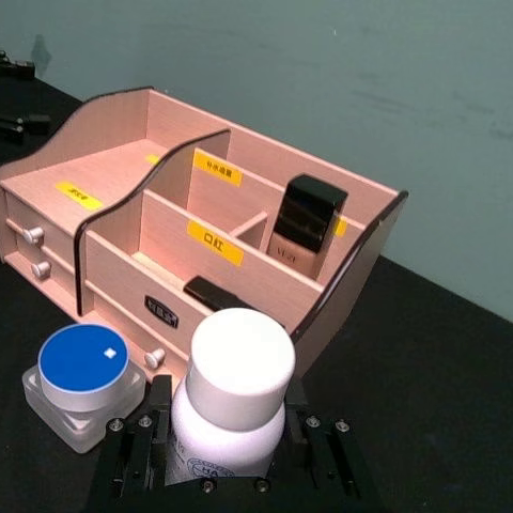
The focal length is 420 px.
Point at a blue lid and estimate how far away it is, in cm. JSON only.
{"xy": [84, 357], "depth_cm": 25.7}
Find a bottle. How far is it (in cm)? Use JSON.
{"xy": [227, 405], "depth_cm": 12.7}
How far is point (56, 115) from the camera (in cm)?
70.3
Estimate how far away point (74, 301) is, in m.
0.36
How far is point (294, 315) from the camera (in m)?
0.28
